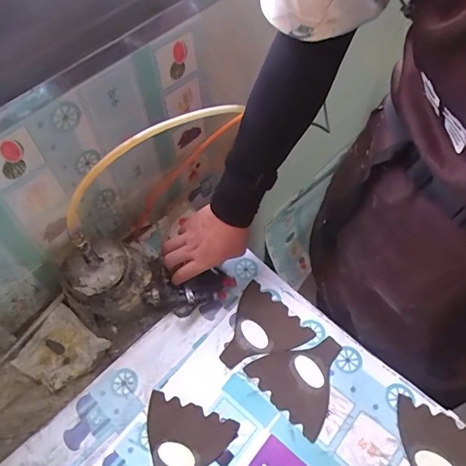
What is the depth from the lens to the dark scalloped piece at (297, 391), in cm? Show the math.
Edges: (245, 366), (316, 439)
Real size across the view ~ 14.5 cm
Size in pixels = sqrt((316 - 245)**2 + (439 - 366)**2) = 102 px
Focal length ~ 400 px
Distance from the camera = focal length * real size / size in pixels = 400 * 14.5 / 102 = 56.9 cm
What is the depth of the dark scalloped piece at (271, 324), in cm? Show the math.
Edges: (285, 304), (228, 367)
Real size across the view ~ 12.6 cm
Size in pixels = sqrt((285 - 228)**2 + (367 - 304)**2) = 85 px
Distance from the camera = focal length * real size / size in pixels = 400 * 12.6 / 85 = 59.3 cm
